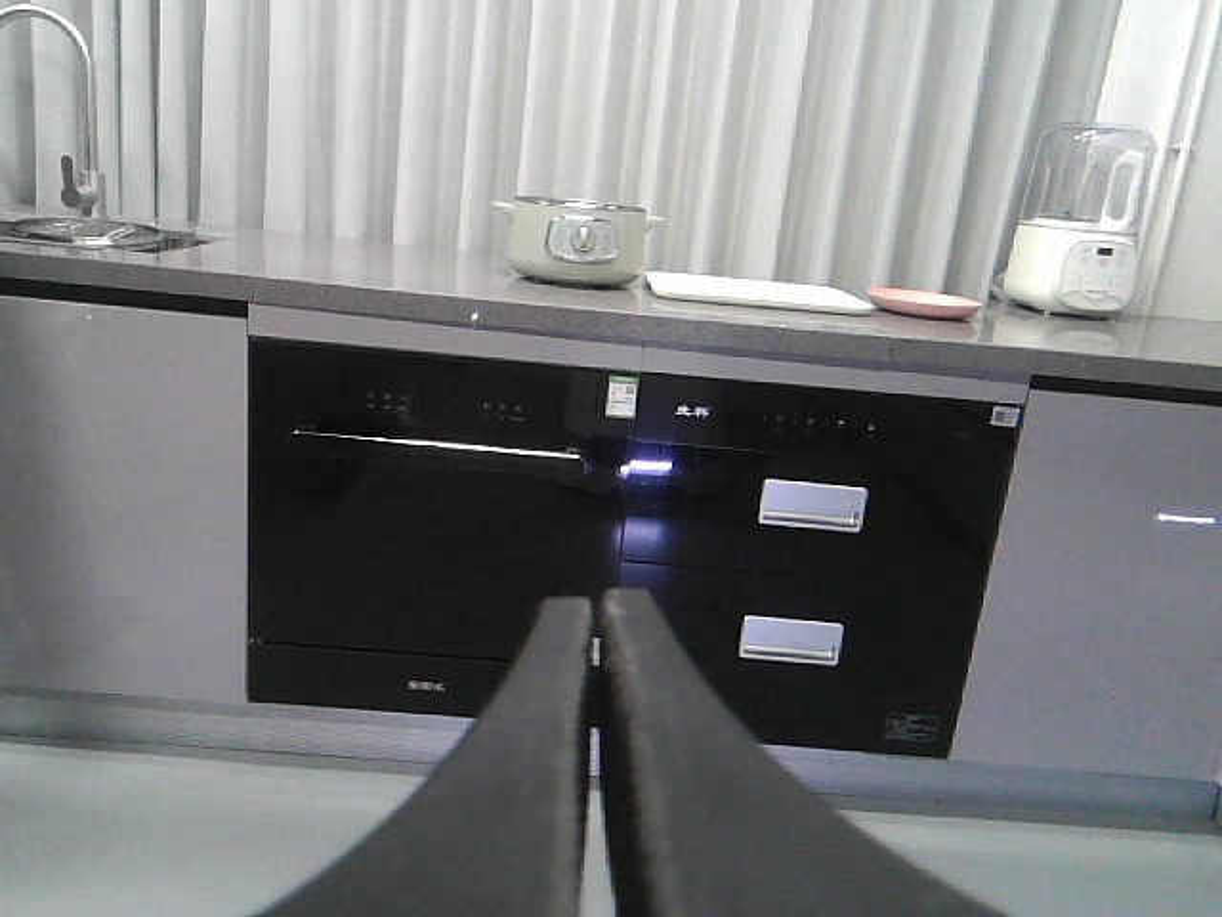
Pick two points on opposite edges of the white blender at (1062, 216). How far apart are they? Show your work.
True span ≈ 23.1 cm
Endpoints: (1020, 210), (1140, 228)
Span in the image = sqrt((1140 - 1020)^2 + (228 - 210)^2) = 121 px
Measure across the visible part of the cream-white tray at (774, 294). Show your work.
True span ≈ 39.8 cm
Endpoints: (645, 284), (869, 303)
Span in the image = sqrt((869 - 645)^2 + (303 - 284)^2) = 225 px
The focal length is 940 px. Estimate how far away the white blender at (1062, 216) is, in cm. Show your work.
Depth = focal length * true span / span in the image = 940 * 23.1 / 121 = 179.5 cm
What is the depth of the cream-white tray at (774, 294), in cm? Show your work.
Depth = focal length * true span / span in the image = 940 * 39.8 / 225 = 166.3 cm
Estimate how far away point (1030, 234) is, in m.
1.886
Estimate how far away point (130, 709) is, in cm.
159.4
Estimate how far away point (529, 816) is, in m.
0.070
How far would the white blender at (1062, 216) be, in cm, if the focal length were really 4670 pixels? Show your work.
Depth = focal length * true span / span in the image = 4670 * 23.1 / 121 = 891.5 cm
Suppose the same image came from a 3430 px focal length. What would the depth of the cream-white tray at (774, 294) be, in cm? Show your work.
Depth = focal length * true span / span in the image = 3430 * 39.8 / 225 = 606.7 cm
